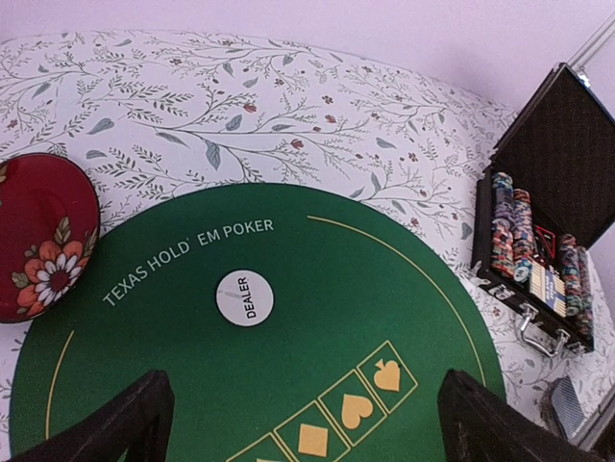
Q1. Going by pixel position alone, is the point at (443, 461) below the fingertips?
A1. Yes.

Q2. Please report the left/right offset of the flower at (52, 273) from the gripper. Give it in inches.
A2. I'd say 8.0 inches to the left.

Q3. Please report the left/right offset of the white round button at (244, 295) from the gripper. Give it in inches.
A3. I'd say 2.0 inches to the left.

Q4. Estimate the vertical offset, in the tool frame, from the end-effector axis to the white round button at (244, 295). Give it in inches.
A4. Move 3.0 inches down.

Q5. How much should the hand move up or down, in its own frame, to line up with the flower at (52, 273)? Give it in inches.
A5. Go 1.4 inches down.

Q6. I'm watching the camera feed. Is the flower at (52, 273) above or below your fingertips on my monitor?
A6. In the picture, the flower at (52, 273) is above the fingertips.

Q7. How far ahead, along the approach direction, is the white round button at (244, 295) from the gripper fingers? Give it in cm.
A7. It's 14.8 centimetres.

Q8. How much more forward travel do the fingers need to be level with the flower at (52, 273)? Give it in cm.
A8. 10.7 centimetres more.

